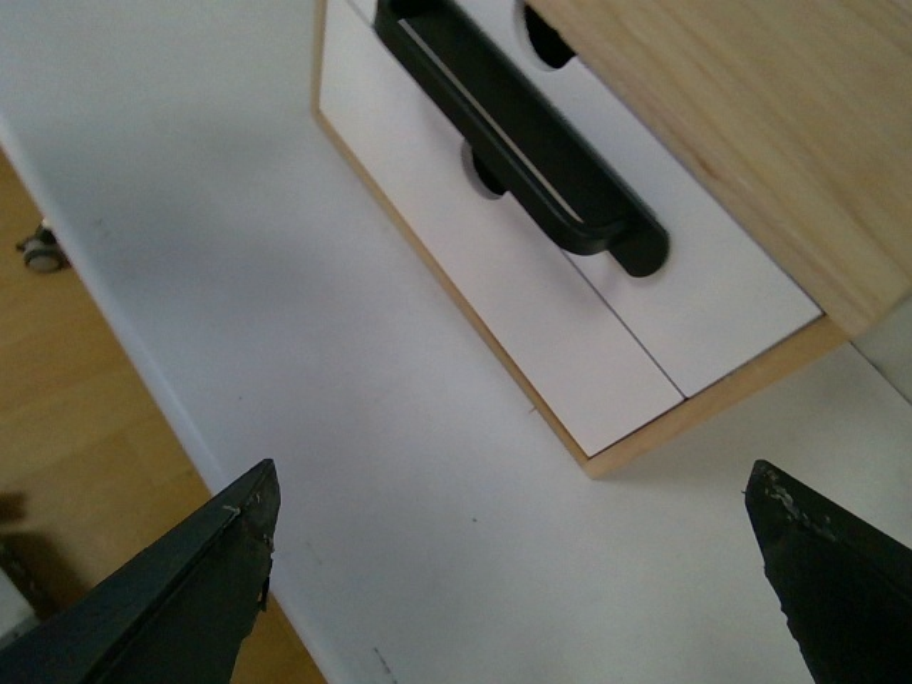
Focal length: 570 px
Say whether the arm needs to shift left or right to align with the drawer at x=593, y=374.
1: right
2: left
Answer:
1
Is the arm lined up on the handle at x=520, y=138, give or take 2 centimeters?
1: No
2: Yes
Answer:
1
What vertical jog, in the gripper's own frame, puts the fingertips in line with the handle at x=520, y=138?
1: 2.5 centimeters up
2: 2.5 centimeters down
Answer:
1
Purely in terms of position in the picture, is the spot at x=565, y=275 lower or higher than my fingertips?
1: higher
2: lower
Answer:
1
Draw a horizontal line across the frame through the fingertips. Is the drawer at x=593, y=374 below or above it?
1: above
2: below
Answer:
1
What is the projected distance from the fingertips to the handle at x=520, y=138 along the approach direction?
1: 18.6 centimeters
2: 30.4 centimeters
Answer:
1
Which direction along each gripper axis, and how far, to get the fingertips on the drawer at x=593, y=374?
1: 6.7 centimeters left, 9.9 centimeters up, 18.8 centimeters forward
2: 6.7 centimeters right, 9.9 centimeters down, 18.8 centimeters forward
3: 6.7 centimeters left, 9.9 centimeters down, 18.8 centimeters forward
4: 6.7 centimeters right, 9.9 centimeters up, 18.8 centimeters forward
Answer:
2
